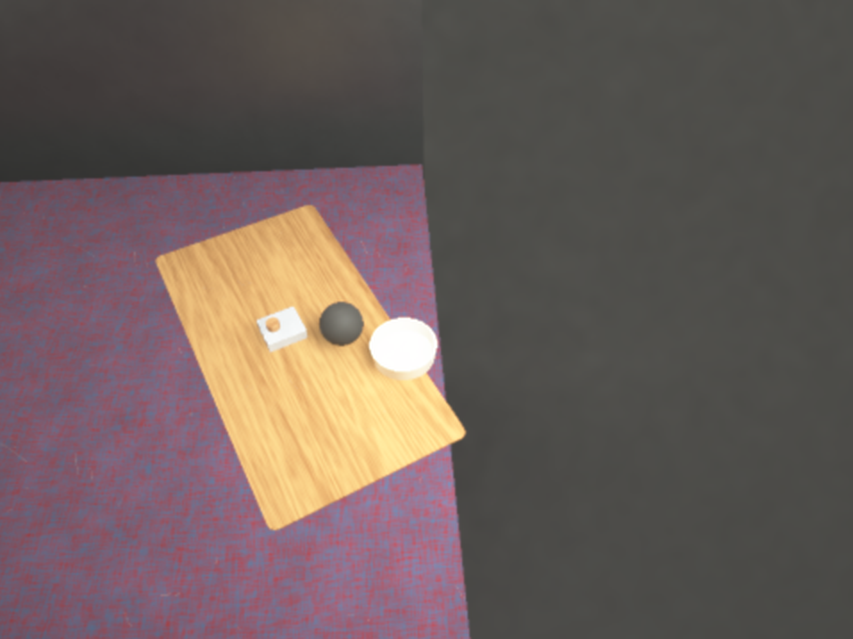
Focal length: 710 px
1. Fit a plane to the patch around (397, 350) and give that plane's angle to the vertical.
~90°
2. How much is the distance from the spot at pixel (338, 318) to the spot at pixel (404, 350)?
~11.3cm
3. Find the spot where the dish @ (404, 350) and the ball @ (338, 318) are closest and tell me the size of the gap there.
~1.8cm
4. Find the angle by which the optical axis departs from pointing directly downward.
~40°
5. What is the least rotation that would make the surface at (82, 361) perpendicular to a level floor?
~90°
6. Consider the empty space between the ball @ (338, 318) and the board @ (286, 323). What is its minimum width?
~2.4cm
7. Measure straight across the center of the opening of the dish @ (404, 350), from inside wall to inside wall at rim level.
~9.3cm
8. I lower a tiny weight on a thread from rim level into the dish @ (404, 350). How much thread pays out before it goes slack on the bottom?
~2.4cm
